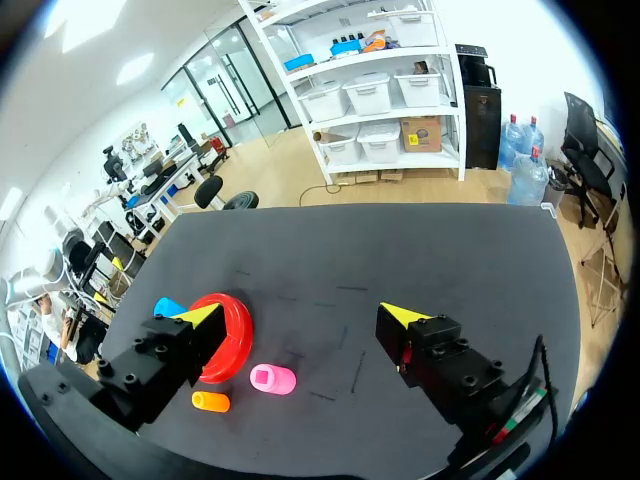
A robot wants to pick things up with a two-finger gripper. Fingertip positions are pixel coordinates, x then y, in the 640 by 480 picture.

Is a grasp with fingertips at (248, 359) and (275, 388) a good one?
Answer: No

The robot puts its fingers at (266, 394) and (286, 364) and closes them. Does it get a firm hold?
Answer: Yes

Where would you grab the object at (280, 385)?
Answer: [[272, 400], [279, 359]]

